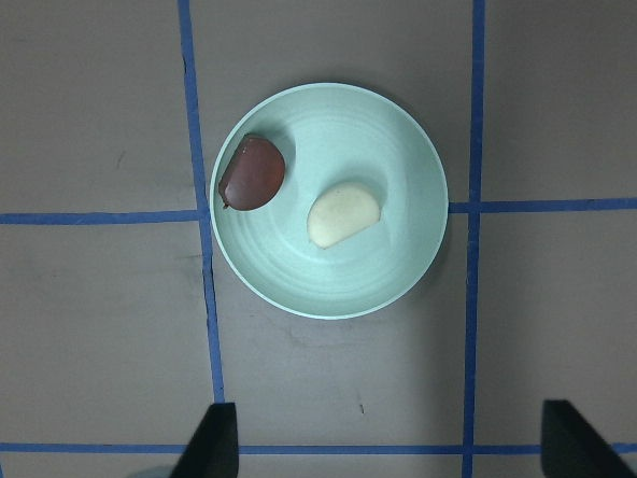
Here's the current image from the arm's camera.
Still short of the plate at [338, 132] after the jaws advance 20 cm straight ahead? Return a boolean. true
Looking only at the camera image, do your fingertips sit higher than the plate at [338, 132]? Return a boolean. false
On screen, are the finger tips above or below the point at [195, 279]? below
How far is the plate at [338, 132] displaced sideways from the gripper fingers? 20 mm to the left
